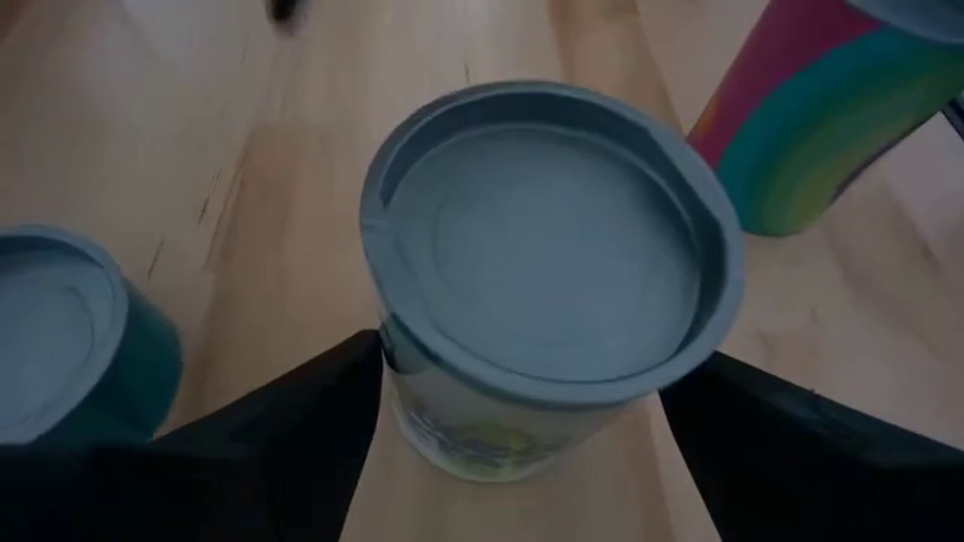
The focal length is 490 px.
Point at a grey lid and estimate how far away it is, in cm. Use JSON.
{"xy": [552, 256], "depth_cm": 8.4}
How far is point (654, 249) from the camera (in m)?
0.09
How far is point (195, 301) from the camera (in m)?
0.15
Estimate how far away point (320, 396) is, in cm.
7.3
